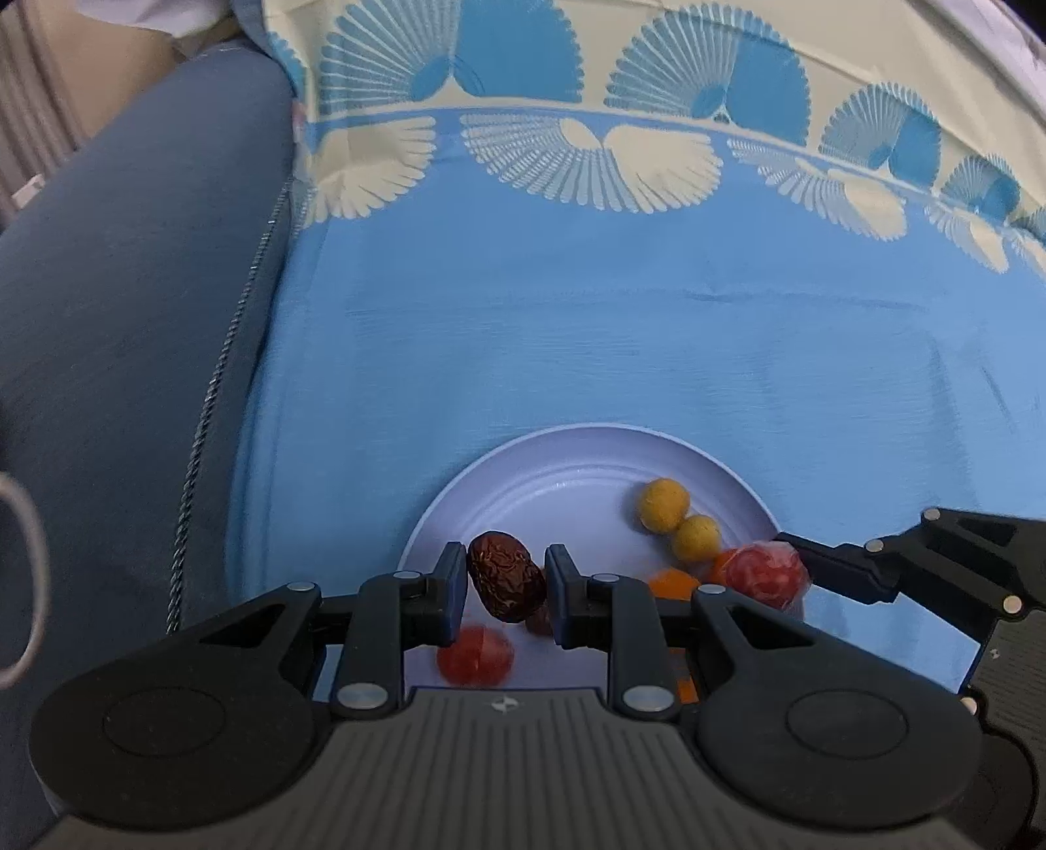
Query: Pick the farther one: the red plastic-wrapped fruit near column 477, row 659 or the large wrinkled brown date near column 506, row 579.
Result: The red plastic-wrapped fruit
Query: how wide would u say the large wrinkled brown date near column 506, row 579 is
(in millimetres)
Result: 19 millimetres
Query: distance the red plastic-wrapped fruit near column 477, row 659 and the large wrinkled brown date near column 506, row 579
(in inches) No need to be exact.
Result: 3 inches
